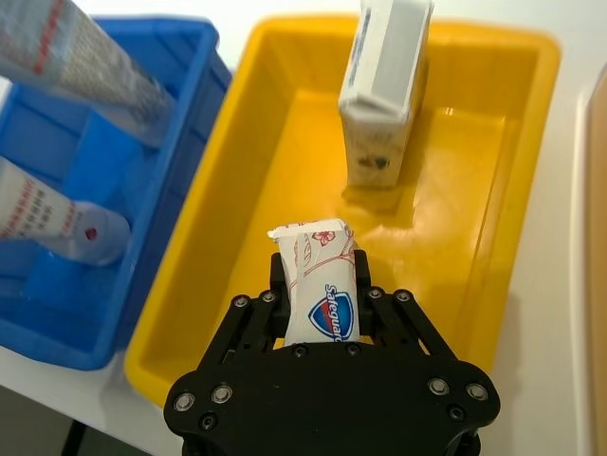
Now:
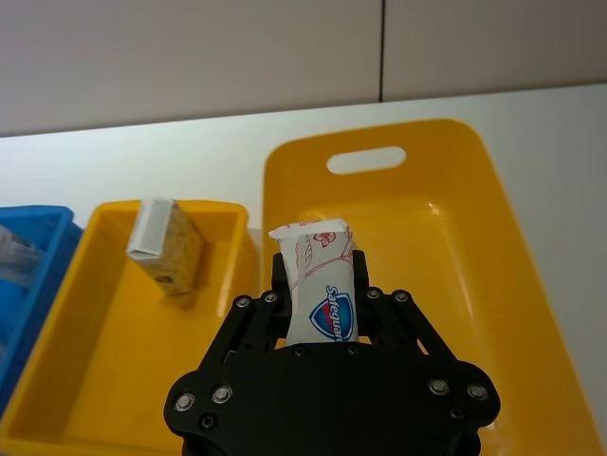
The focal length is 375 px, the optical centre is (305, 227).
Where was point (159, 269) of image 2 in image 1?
[385, 143]
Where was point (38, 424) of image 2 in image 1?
[176, 344]
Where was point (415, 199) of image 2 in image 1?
out of view
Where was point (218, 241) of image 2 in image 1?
[441, 108]
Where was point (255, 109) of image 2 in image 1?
out of view
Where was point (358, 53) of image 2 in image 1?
out of view
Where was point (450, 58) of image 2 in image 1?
out of view
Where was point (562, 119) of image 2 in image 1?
out of view
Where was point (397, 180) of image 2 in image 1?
out of view
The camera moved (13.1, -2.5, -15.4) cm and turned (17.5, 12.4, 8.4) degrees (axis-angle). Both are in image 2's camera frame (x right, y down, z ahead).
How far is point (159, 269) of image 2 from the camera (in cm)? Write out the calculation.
In image 1: (385, 143)
Lens distortion: small
Corrected for the turn = (385, 143) rotated by (-17.5, -12.4, -8.4) degrees = (297, 255)
Shift in x = 297 − 159 = 138 px
Pixels from centre = 297 − 305 = -8 px
Depth = (focal length × move right − pixels from centre × move ahead) ÷ shift = (375 × 13.1 − (-8) × (-15.4)) ÷ 138 = (4912.5 − 123.2) ÷ 138 = 4789.3 ÷ 138 = 34.7 cm
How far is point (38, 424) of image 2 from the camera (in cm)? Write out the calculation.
In image 1: (176, 344)
Lens distortion: small
Corrected for the turn = (176, 344) rotated by (-17.5, -12.4, -8.4) degrees = (76, 544)
Shift in y = 544 − 424 = 120 px
Pixels from centre = 544 − 227 = 317 px
Depth = (focal length × move down − pixels from centre × move ahead) ÷ shift = (375 × (-2.5) − 317 × (-15.4)) ÷ 120 = (-937.5 − (-4881.8)) ÷ 120 = 3944.3 ÷ 120 = 32.9 cm
